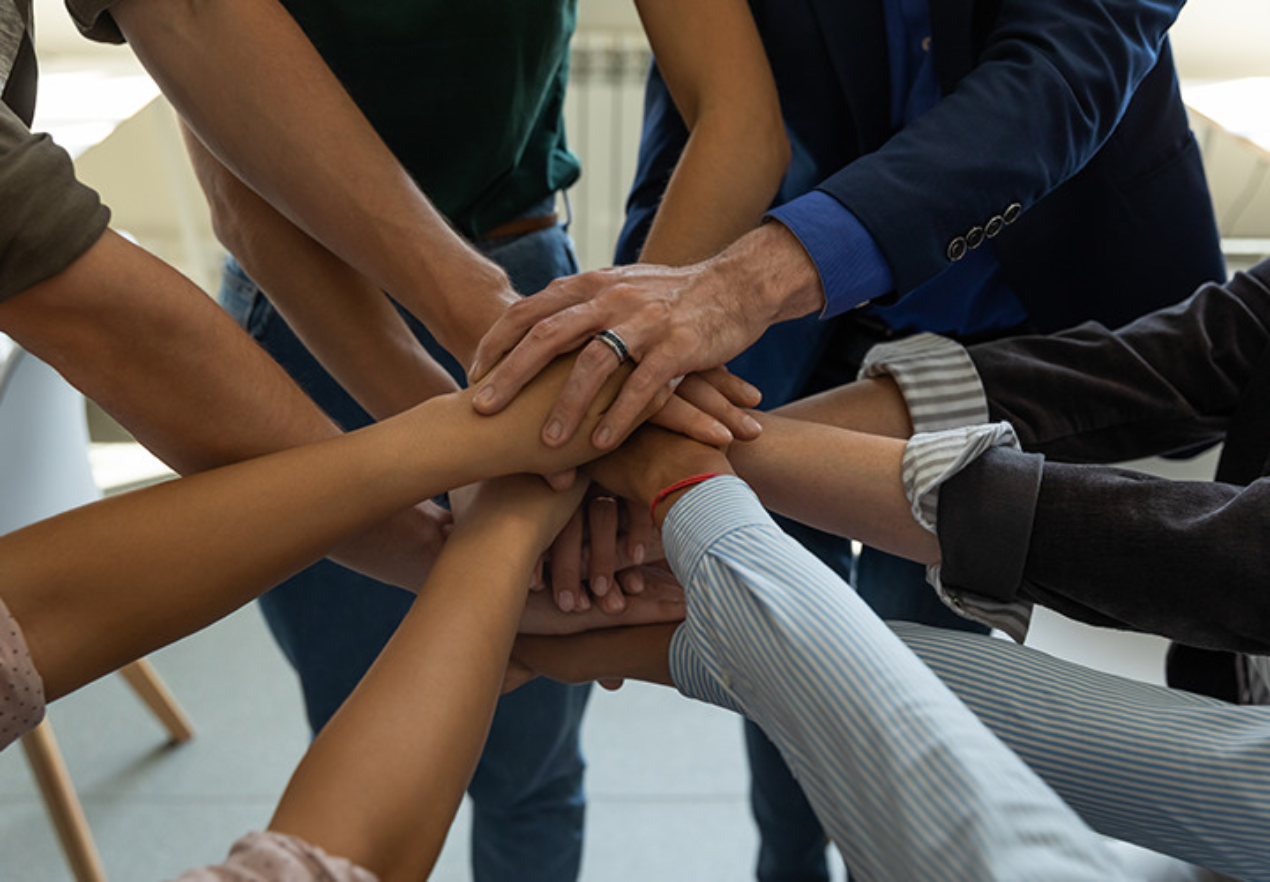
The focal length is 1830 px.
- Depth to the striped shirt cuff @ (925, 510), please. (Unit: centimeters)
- 111.5 cm.
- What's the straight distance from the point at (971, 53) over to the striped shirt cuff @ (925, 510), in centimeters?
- 37.4 cm.
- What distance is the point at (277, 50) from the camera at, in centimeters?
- 118.6 cm.
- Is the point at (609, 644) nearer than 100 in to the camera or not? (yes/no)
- Yes.
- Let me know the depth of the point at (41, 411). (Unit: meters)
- 1.654 m.
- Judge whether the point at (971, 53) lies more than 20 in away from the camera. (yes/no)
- Yes.
